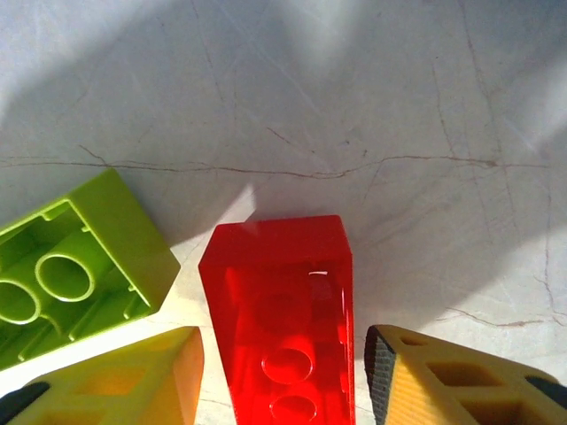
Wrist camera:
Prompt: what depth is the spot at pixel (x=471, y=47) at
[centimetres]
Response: 7.5 cm.

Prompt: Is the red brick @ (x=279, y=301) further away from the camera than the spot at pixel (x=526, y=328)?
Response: No.

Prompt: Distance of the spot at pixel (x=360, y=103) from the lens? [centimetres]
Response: 8.0 cm.

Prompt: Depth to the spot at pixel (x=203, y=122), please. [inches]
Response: 3.3 in.

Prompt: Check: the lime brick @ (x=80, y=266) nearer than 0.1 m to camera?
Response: Yes.

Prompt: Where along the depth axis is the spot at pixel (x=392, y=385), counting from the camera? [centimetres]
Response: 7.3 cm.

